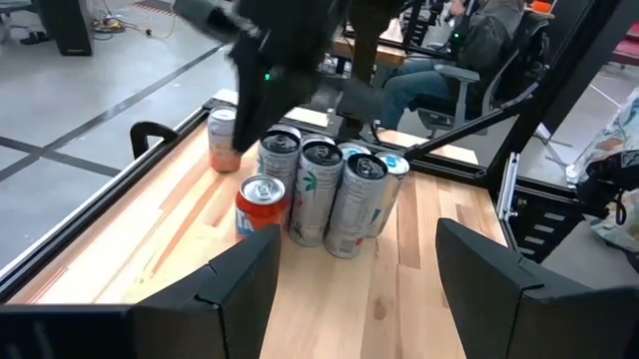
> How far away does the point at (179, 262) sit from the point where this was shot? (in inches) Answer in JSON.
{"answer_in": 19.2}
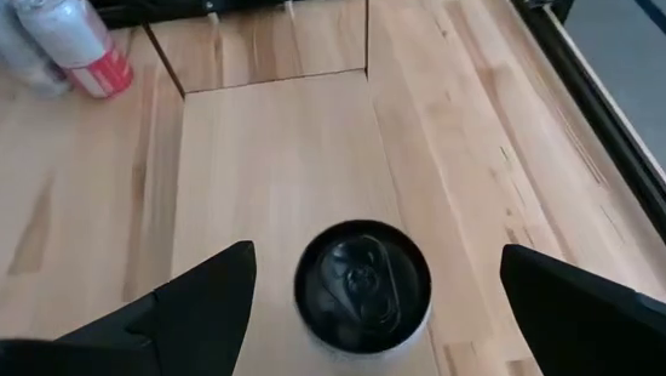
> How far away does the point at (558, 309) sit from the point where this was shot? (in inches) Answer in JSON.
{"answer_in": 3.2}
